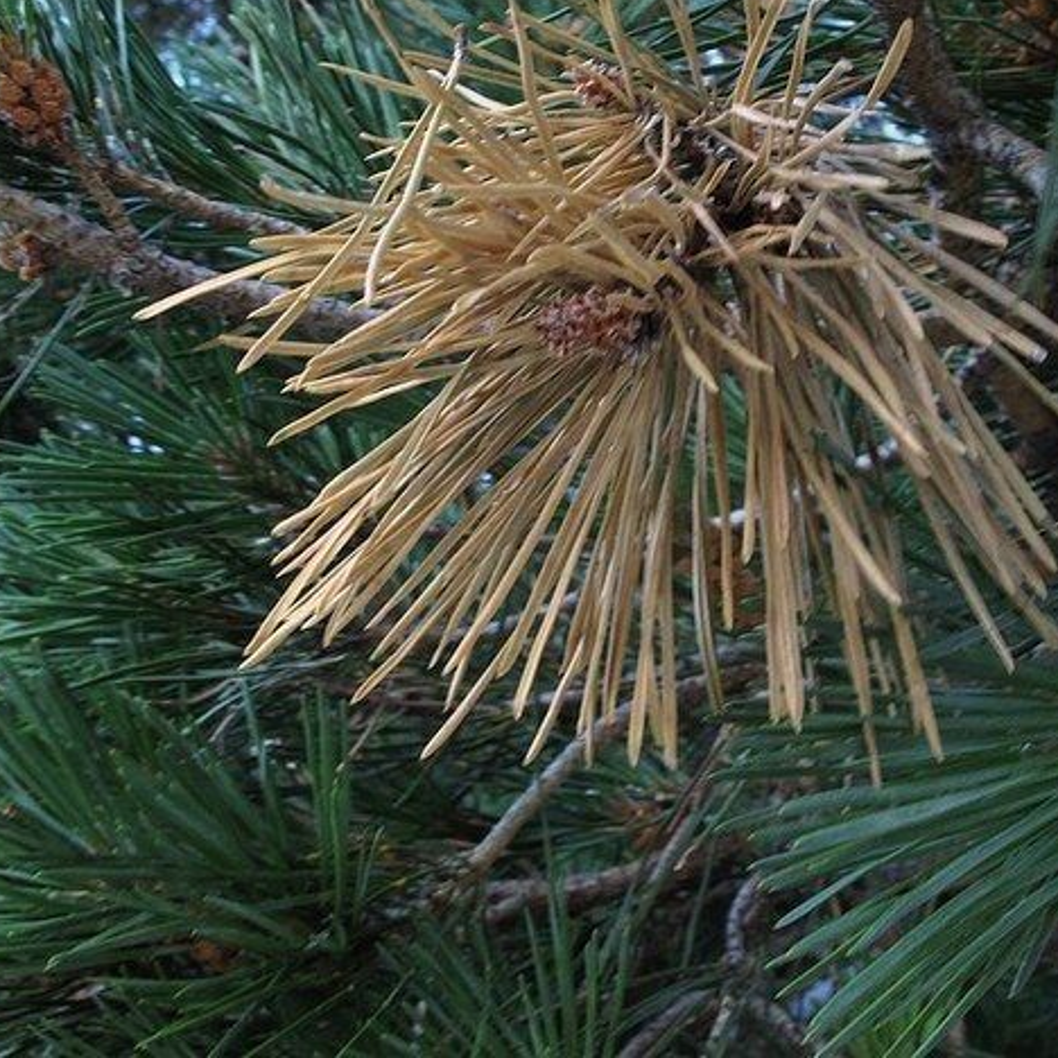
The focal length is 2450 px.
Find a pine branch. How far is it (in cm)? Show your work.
Location: (573, 765)
Endpoints: (460, 862), (751, 663)
Span in the image = sqrt((751 - 460)^2 + (862 - 663)^2) = 353 px
Actual span ≈ 7.0 cm
Depth = focal length * actual span / span in the image = 2450 * 7.0 / 353 = 48.6 cm
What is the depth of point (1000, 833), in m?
0.381
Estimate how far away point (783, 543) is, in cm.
36.4
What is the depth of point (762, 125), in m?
0.381
